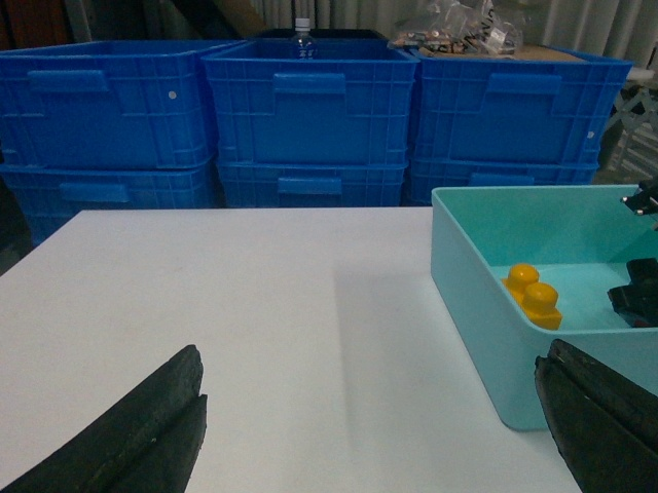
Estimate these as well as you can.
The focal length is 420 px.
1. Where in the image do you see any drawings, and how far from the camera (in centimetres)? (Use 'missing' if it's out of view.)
missing
